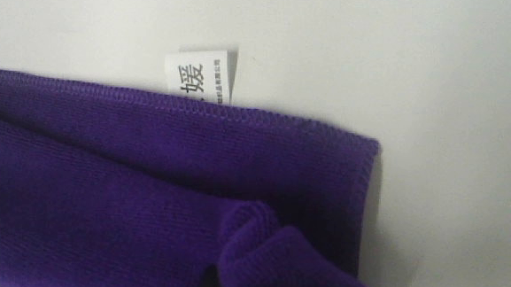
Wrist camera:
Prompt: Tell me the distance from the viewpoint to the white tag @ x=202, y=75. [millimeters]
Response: 154 millimeters

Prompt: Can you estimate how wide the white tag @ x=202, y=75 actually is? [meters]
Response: 0.016 meters

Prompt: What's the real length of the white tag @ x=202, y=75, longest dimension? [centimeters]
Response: 2.3 centimeters

